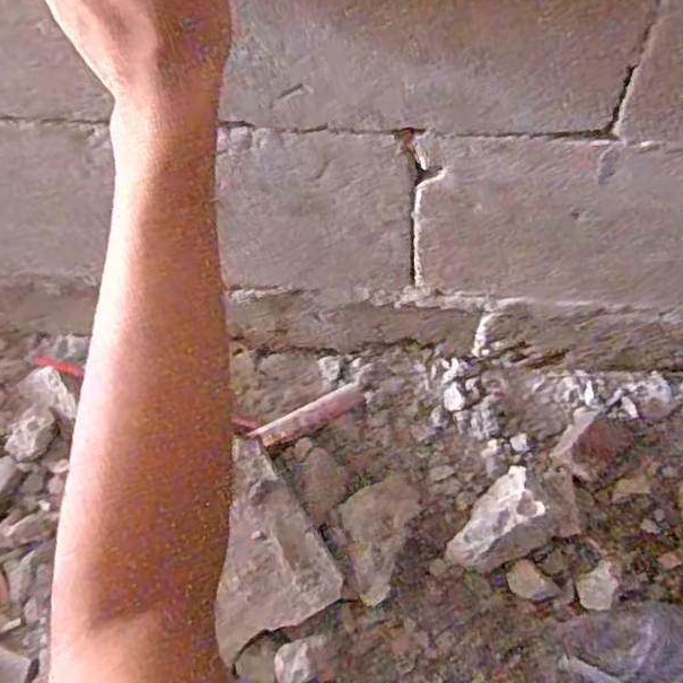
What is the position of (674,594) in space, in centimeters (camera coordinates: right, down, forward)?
(32.5, 24.6, 62.7)

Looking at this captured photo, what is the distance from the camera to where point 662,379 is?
2.337 feet

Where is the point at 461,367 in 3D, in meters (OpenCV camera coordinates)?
(0.133, 0.028, 0.732)

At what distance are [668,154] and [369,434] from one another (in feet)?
1.359

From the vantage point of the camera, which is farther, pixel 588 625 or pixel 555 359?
pixel 555 359

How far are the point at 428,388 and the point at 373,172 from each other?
0.318m

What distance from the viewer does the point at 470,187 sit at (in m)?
0.477

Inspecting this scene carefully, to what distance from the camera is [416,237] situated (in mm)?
538

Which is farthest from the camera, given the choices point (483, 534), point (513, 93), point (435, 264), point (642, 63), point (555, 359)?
point (555, 359)

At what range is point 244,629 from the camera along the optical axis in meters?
0.609

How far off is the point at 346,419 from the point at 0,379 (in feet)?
1.233

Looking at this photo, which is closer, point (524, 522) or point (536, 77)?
point (536, 77)

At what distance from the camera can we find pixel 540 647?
2.058 ft

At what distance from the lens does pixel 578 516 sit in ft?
2.166

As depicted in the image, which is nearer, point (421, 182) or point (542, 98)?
point (542, 98)

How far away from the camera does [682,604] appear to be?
2.039ft

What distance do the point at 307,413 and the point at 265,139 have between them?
0.333 metres

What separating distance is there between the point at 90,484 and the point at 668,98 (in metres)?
0.373

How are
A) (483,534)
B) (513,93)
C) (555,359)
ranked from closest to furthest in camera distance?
(513,93)
(483,534)
(555,359)

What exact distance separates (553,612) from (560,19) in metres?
0.527

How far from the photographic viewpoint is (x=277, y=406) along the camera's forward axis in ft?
2.434

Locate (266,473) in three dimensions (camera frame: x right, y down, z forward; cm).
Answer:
(-6.9, 12.6, 65.1)

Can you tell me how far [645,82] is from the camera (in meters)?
0.375
